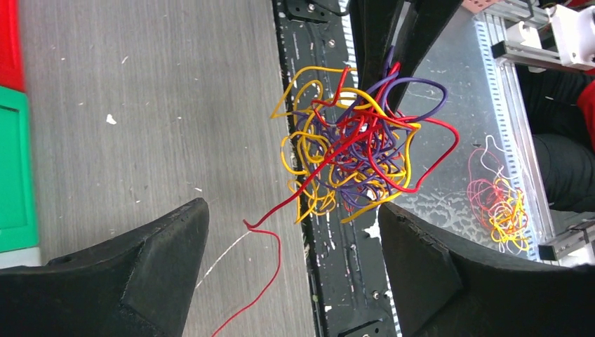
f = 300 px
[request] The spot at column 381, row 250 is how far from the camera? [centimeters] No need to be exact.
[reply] About 41 cm.
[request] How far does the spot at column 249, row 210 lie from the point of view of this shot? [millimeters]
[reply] Estimated at 340 mm.
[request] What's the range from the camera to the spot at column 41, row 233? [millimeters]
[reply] It's 252 mm away.
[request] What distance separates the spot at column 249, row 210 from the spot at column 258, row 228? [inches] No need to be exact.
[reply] About 1 in, straight-line.
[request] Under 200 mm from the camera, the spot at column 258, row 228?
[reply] No
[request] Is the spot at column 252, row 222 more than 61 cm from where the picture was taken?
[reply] No
